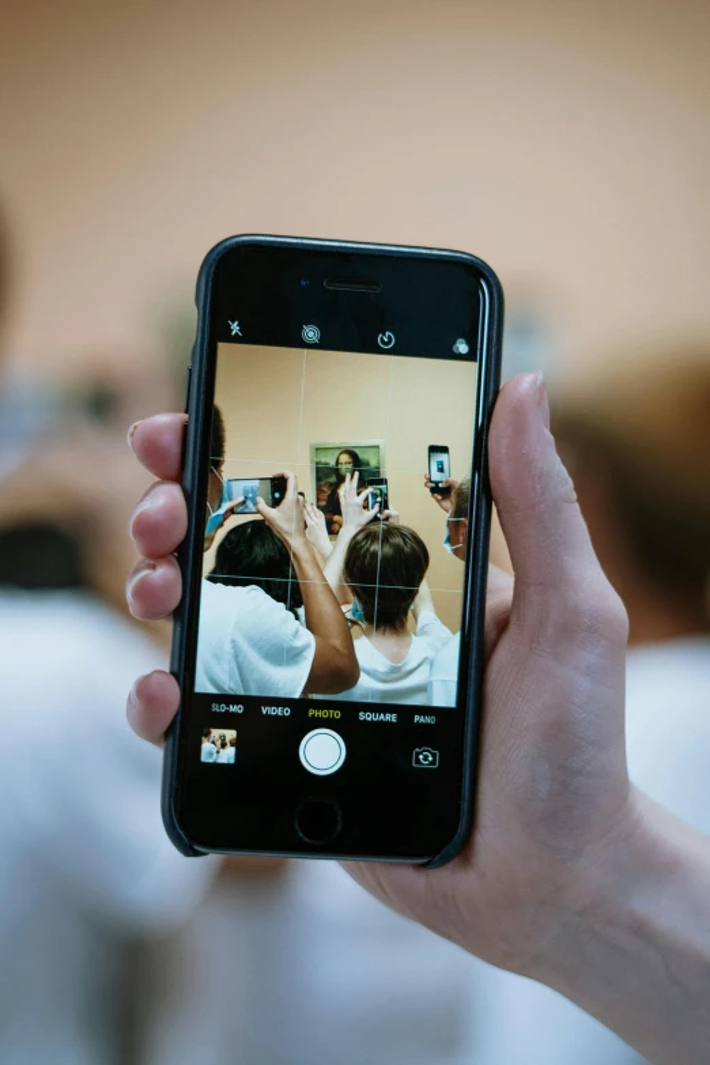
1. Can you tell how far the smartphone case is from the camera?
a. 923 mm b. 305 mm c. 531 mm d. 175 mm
b. 305 mm
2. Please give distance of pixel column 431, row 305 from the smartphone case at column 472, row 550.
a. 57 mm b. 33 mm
a. 57 mm
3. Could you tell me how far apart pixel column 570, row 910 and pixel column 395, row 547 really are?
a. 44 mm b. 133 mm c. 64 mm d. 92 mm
d. 92 mm
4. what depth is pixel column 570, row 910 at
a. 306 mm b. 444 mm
a. 306 mm
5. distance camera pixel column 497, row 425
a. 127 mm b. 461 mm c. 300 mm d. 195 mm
c. 300 mm
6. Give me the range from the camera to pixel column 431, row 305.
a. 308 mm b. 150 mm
a. 308 mm
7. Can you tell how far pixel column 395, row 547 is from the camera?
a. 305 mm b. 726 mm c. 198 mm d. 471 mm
a. 305 mm
